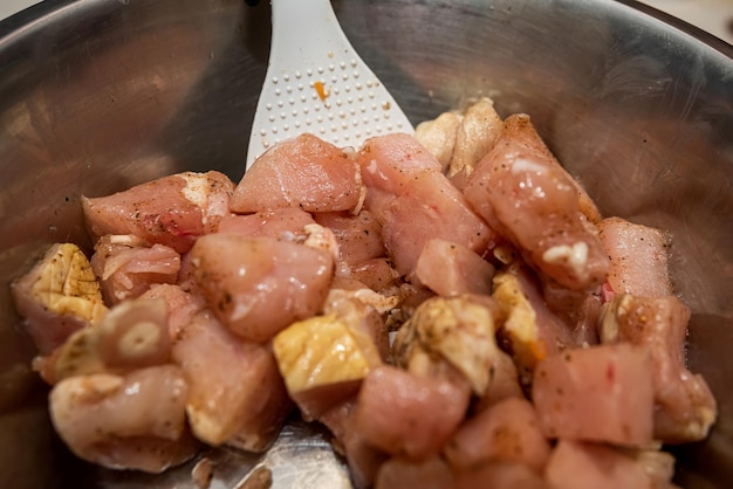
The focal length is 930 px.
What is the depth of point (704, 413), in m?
0.295
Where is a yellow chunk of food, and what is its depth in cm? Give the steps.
Pixel: (322, 353)
Edges: (275, 356), (376, 351)
Size in the image = sqrt((376 - 275)^2 + (356 - 351)^2) = 101 px
True size ≈ 3.1 cm
Depth = focal length * true size / size in the image = 930 * 3.1 / 101 = 28.5 cm
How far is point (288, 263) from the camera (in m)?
0.300
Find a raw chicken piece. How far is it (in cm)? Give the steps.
Pixel: (536, 208)
Edges: (497, 143), (590, 288)
Size in the image = sqrt((590 - 497)^2 + (288 - 143)^2) = 172 px
True size ≈ 5.6 cm
Depth = focal length * true size / size in the image = 930 * 5.6 / 172 = 30.3 cm
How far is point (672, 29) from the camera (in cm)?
35.1
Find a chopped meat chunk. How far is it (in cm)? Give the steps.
Pixel: (163, 209)
Edges: (87, 221), (228, 199)
Size in the image = sqrt((228 - 87)^2 + (221 - 199)^2) = 143 px
True size ≈ 5.3 cm
Depth = focal length * true size / size in the image = 930 * 5.3 / 143 = 34.5 cm
